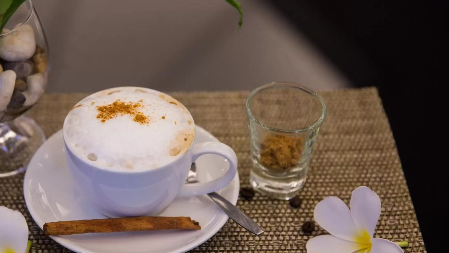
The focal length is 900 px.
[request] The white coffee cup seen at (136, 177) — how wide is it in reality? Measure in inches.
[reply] 3.3 inches
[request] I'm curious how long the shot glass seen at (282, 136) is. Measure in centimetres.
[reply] 8.4 centimetres
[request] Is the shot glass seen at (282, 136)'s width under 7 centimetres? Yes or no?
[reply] yes
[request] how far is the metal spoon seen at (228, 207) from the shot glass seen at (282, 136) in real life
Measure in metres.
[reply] 0.064 metres
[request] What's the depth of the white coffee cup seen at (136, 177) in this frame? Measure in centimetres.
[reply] 57.4 centimetres
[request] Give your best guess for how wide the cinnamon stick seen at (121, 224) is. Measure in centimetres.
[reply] 0.9 centimetres
